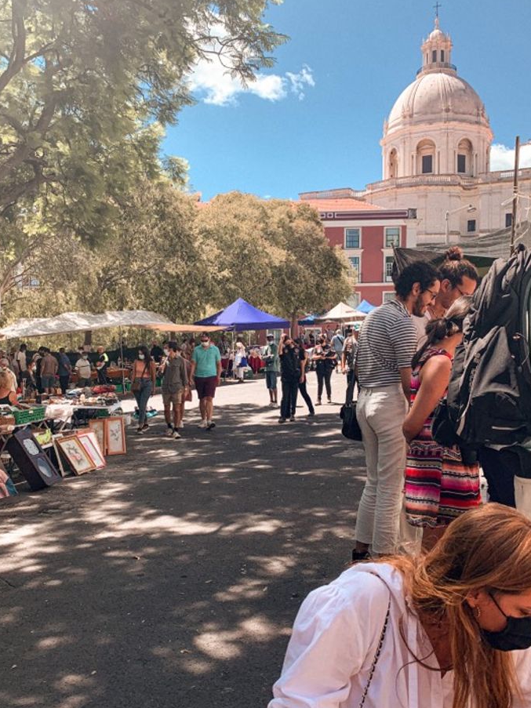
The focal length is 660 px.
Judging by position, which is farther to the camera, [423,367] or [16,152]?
[16,152]

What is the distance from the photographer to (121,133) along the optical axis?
11.2 m

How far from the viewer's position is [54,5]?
8.74m

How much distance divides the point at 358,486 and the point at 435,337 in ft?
13.5

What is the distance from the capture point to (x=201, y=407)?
1272 centimetres

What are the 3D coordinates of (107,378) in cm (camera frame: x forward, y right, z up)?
(2186, -528, -82)

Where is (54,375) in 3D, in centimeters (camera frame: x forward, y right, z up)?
(1847, -598, -62)

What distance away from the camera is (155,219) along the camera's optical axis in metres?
23.2

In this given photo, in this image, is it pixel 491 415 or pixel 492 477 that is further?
pixel 492 477

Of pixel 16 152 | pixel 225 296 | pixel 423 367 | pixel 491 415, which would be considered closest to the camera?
pixel 491 415

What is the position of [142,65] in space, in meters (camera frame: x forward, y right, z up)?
(11.62, -2.16, 5.06)

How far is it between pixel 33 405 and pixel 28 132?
4352mm

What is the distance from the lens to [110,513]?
655 cm

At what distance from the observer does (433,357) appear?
352cm

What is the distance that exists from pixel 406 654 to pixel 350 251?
69300 millimetres

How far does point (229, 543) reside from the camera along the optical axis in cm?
540

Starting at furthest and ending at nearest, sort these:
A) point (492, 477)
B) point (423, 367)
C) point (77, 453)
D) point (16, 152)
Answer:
point (16, 152)
point (77, 453)
point (423, 367)
point (492, 477)

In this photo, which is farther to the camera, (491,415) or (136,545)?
(136,545)

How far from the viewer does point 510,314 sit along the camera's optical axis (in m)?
2.53

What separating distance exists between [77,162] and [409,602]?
11.3 m

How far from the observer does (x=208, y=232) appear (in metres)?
27.1

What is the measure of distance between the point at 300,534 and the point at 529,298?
3639mm

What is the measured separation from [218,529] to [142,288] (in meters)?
19.2
